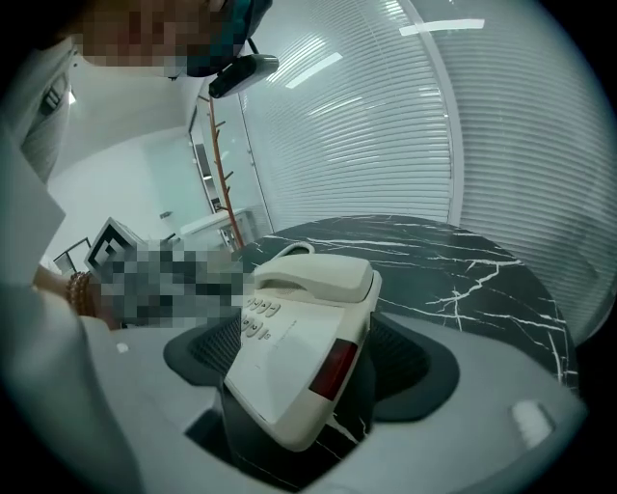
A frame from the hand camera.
Query: Farther one, the point at (343, 120) or the point at (417, 168)?
Result: The point at (343, 120)
Query: Find the distance between the point at (426, 287) and the camera. A rough figure will do.
Result: 0.21 m
Query: what depth is the point at (266, 191) at
A rough figure will do.
Result: 1.11 m
Query: As seen in the photo, which lies farther from the camera: the point at (269, 205) or the point at (189, 214)?
Result: The point at (189, 214)
Query: Give me the range from the camera to the point at (223, 185). A rough figure will do.
Result: 1.10 m
Query: How far from the point at (426, 287) is the point at (417, 168)? A rough figure will do.
Result: 0.48 m
